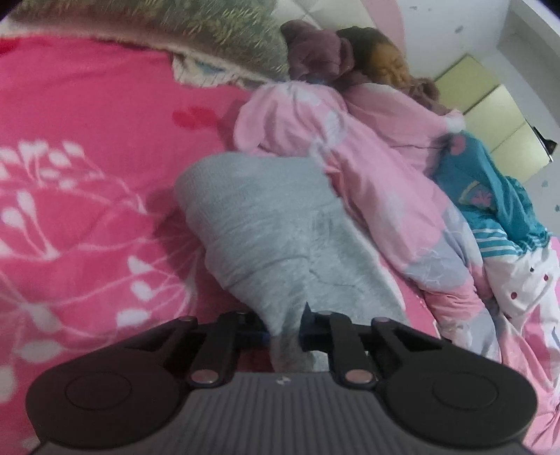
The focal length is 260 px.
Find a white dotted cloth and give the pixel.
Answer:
(528,284)

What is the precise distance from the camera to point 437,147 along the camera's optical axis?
565 mm

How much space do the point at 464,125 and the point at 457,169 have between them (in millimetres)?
180

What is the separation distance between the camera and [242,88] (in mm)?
377

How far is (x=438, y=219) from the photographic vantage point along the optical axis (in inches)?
17.35

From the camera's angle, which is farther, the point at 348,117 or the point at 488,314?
the point at 488,314

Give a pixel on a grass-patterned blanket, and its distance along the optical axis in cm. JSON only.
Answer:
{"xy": [196, 31], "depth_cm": 24.3}

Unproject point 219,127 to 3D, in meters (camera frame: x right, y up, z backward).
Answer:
(-0.072, 0.130, -0.279)

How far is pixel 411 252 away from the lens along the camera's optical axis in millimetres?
388

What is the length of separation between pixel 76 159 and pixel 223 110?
22.5cm

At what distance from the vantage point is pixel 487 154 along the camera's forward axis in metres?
0.469

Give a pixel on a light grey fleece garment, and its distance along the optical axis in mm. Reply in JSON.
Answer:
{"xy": [265, 224], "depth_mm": 115}

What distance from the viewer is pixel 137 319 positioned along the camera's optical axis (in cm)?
11.3

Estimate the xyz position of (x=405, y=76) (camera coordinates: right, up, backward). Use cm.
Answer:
(35.6, 46.9, -58.5)

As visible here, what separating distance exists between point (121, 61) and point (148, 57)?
0.167 ft

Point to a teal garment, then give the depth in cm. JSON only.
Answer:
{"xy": [490, 195], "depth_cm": 48.5}

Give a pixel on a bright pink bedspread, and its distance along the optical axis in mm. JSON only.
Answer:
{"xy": [81, 182], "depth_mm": 120}

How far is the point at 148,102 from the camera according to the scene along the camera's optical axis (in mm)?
207

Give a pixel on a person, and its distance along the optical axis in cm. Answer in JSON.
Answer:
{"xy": [381, 66], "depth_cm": 55.1}

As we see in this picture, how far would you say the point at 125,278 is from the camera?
0.120 m

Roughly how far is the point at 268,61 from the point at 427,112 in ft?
1.415

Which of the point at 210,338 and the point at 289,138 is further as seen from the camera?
the point at 289,138

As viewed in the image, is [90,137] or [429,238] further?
[429,238]
